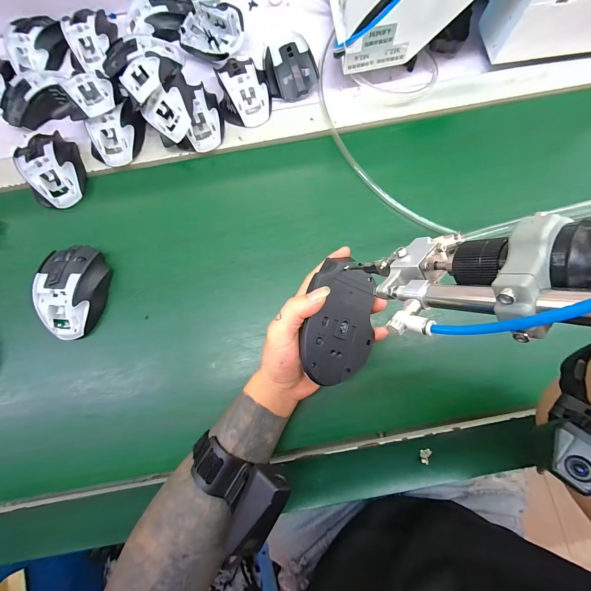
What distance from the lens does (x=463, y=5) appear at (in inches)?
12.42

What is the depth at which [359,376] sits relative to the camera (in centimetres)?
34.3

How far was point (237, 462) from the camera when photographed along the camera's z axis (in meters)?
0.250

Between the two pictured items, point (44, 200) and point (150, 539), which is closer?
point (150, 539)

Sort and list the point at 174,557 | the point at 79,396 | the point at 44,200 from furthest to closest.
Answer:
1. the point at 44,200
2. the point at 79,396
3. the point at 174,557

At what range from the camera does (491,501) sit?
1.281 ft

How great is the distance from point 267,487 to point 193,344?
0.654 feet

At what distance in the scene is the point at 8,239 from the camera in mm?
379

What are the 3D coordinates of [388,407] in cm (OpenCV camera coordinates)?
(11.5, 13.9, 34.2)

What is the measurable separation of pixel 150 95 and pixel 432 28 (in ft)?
1.188

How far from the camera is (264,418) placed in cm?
26.1

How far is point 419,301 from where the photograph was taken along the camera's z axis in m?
0.153

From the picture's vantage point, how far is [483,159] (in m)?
0.466

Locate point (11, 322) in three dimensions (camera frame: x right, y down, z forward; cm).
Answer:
(-36.5, 3.4, 35.5)

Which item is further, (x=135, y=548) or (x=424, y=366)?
(x=424, y=366)

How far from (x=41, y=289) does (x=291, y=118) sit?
0.392 m

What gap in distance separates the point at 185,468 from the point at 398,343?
268mm

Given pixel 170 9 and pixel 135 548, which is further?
pixel 170 9

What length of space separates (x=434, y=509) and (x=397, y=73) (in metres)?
0.586

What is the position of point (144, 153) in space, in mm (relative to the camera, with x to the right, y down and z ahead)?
(-218, -205, 398)

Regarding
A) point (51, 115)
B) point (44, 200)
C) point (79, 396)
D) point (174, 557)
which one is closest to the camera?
point (174, 557)

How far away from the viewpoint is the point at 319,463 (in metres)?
0.304

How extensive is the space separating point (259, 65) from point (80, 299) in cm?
42.7
